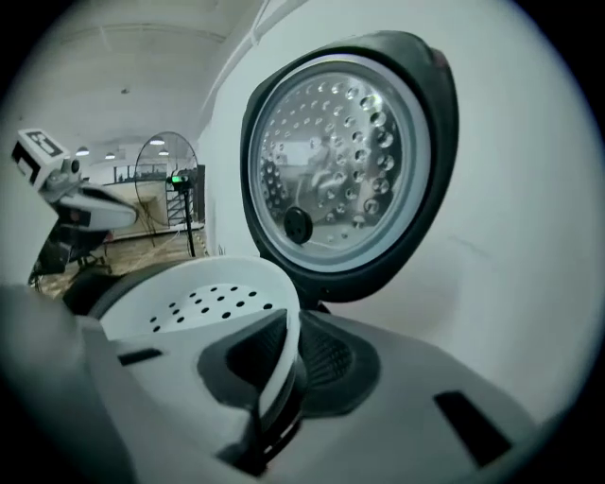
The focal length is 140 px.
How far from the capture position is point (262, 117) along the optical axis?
0.511 ft

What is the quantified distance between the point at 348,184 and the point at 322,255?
77 mm

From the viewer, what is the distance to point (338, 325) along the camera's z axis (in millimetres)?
81

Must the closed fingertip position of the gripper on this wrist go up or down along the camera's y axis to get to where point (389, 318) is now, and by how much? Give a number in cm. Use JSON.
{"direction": "down", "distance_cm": 11.1}

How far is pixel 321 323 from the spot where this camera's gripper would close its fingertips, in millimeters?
31

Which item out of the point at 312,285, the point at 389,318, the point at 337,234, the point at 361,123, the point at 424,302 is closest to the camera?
the point at 361,123

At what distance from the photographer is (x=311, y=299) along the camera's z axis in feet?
0.539

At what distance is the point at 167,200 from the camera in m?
2.660

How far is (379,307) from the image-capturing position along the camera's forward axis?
0.892 ft

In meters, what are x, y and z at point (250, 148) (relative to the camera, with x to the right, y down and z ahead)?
(-0.071, -0.144, 0.191)

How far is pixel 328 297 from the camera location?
0.142 meters

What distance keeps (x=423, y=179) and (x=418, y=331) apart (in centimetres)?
31.1

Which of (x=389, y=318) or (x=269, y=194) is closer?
(x=269, y=194)

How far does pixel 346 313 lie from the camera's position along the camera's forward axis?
338 mm

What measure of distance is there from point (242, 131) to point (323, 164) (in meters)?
0.160

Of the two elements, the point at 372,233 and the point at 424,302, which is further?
the point at 424,302

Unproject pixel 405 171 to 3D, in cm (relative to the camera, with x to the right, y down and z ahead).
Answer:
(7.2, -4.7, 7.6)

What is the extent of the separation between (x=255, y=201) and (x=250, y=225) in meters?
0.040

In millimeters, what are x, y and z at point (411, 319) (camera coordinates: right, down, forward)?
(230, 155, 220)

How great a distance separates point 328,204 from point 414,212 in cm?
7.7

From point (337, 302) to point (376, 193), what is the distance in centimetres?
10.6

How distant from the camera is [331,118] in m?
0.103

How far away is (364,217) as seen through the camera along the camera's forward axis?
11.1cm

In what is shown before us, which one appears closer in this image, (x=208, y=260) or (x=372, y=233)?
(x=372, y=233)

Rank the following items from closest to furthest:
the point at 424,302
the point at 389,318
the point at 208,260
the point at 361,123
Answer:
the point at 361,123 < the point at 208,260 < the point at 424,302 < the point at 389,318

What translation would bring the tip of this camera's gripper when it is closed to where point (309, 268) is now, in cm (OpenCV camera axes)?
(2.2, -2.1, 5.9)

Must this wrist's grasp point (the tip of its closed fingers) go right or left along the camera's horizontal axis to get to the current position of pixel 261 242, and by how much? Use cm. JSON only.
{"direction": "left", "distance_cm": 5.0}
